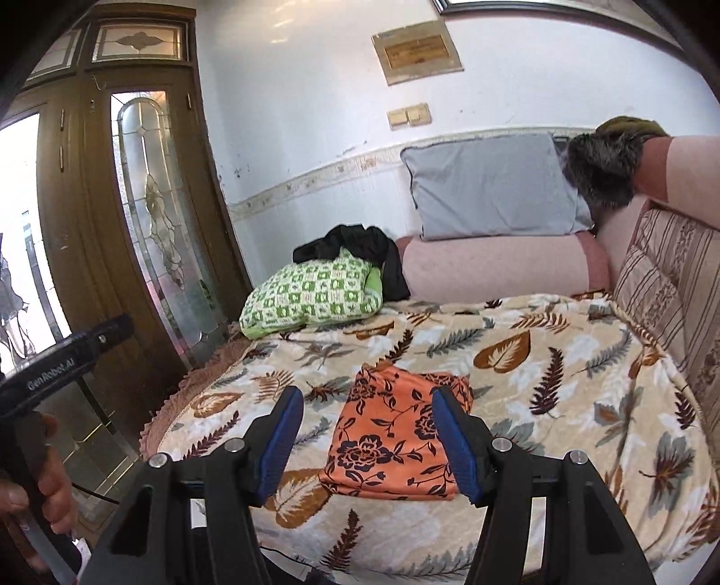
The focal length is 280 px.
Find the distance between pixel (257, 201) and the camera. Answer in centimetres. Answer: 131.0
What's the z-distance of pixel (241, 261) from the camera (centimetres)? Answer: 142.0
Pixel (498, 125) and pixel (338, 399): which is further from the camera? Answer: pixel (498, 125)
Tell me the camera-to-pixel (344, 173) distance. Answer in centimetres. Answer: 109.1
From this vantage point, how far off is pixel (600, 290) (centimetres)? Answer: 63.2
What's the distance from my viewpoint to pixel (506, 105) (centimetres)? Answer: 71.4
